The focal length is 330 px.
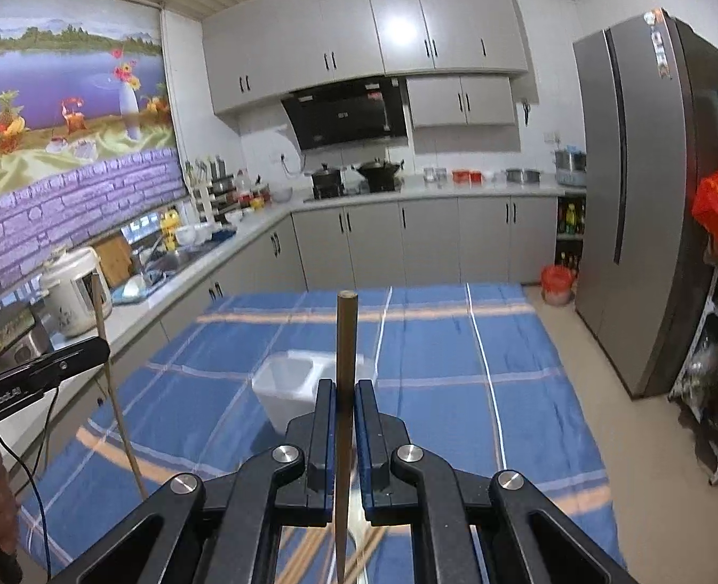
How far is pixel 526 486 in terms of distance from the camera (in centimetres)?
6.1

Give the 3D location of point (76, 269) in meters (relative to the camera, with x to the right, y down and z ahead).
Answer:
(-0.949, -0.086, 0.801)

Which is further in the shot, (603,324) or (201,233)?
(201,233)

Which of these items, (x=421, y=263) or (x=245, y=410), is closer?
(x=245, y=410)

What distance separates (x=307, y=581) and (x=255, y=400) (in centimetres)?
30.7

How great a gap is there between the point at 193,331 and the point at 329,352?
14.51 inches

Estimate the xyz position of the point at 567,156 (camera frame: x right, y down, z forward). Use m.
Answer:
(1.543, -1.002, 1.901)

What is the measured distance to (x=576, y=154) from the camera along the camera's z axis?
6.069 ft

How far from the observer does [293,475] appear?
71mm

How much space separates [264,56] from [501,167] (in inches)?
81.11

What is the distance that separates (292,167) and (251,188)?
402mm

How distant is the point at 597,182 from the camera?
139.9cm

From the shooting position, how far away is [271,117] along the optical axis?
2484 mm

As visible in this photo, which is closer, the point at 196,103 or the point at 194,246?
the point at 194,246

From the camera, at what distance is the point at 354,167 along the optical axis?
8.319 ft

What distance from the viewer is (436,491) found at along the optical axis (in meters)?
0.063

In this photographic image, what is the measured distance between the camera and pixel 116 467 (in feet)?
1.126

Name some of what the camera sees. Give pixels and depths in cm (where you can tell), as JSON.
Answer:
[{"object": "spoon", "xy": [364, 575], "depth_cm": 22.8}, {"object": "grey refrigerator", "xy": [633, 191]}]
